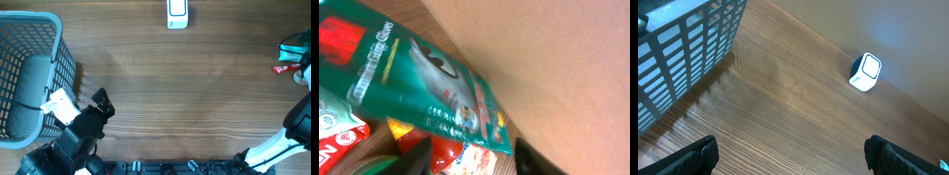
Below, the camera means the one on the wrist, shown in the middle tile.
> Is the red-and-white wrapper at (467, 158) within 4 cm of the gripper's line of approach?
nope
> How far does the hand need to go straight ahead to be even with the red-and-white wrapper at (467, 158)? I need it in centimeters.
approximately 8.1 cm
